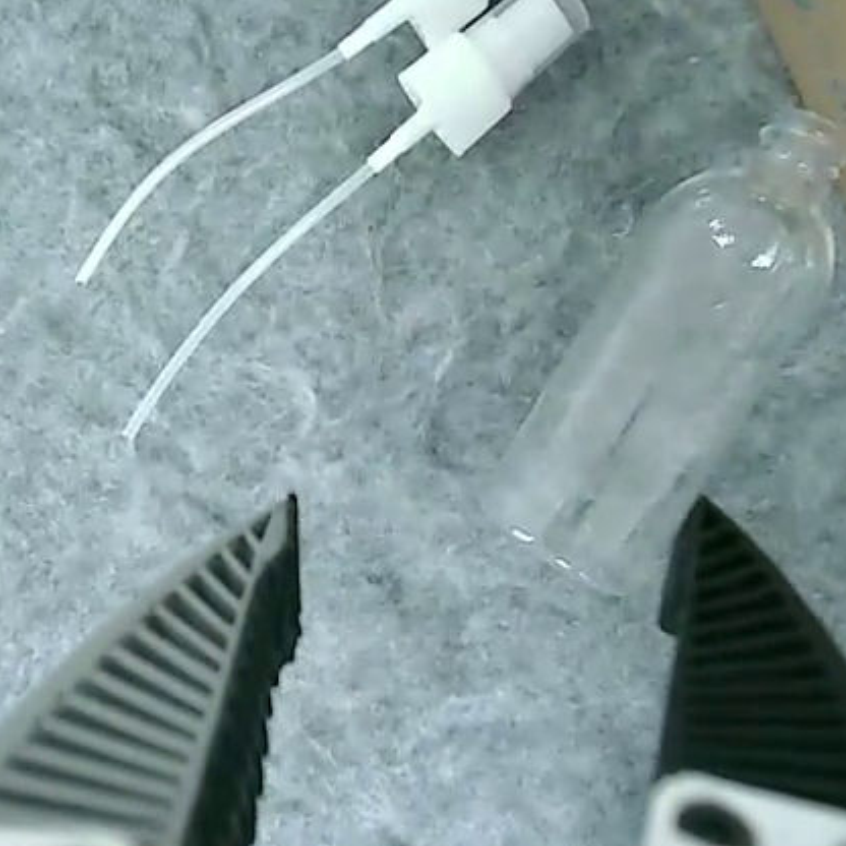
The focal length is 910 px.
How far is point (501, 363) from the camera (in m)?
0.228
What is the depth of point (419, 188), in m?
0.223
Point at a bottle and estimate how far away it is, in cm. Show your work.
Pixel: (666, 371)
Edge pixels: (542, 549), (827, 123)
Apparent span = sqrt((827 - 542)^2 + (549 - 123)^2) = 513 px
True span: about 11.9 cm
Depth = focal length * true span / apparent span = 910 * 11.9 / 513 = 21.1 cm
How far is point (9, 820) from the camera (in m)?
0.079
